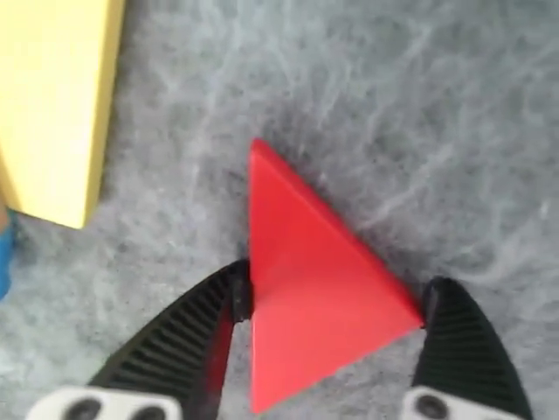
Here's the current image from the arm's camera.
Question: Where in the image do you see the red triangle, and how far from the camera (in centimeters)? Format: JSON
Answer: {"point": [307, 290], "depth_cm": 11}

